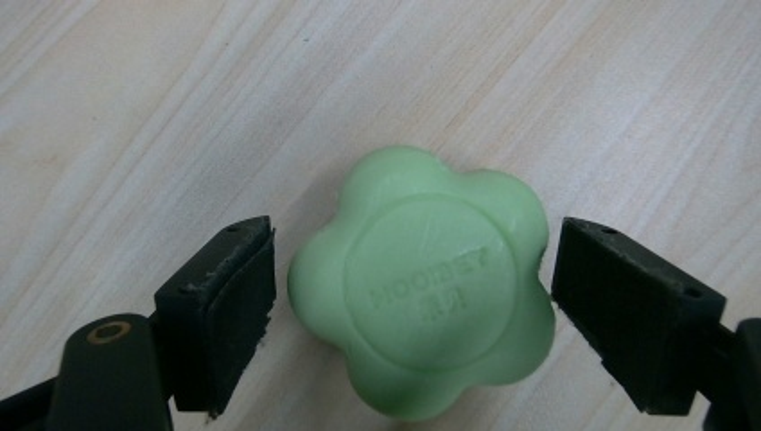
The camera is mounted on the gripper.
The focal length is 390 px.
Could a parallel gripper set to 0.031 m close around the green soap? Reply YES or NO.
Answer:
NO
